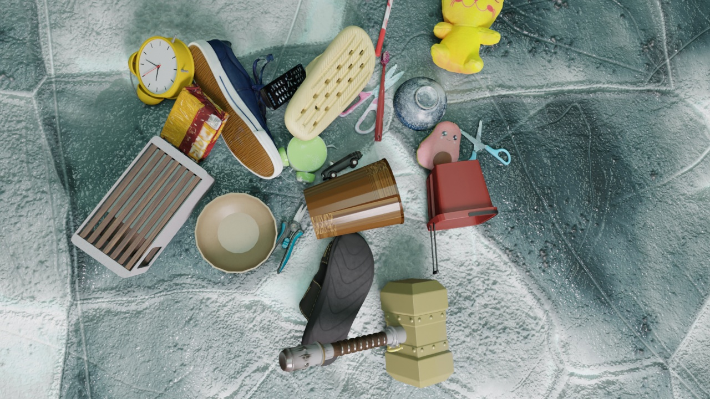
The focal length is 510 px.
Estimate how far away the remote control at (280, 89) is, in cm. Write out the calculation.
Edge pixels: (263, 102), (306, 74)
Physical size parallel to the image plane: about 9.8 cm
Size in the image = sqrt((306 - 263)^2 + (102 - 74)^2) = 51 px
Depth = focal length * physical size / size in the image = 510 * 9.8 / 51 = 98.0 cm
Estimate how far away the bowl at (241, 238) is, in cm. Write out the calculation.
Edge pixels: (194, 232), (277, 232)
Physical size parallel to the image plane: about 15.9 cm
Size in the image = 277 - 194 = 83 px
Depth = focal length * physical size / size in the image = 510 * 15.9 / 83 = 97.7 cm
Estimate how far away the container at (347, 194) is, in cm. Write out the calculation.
Edge pixels: (309, 216), (397, 189)
Physical size parallel to the image plane: about 17.8 cm
Size in the image = sqrt((397 - 309)^2 + (216 - 189)^2) = 92 px
Depth = focal length * physical size / size in the image = 510 * 17.8 / 92 = 98.7 cm
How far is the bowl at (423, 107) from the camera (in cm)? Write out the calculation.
Edge pixels: (420, 76), (420, 131)
Physical size parallel to the image plane: about 11.1 cm
Size in the image = 131 - 76 = 55 px
Depth = focal length * physical size / size in the image = 510 * 11.1 / 55 = 102.9 cm
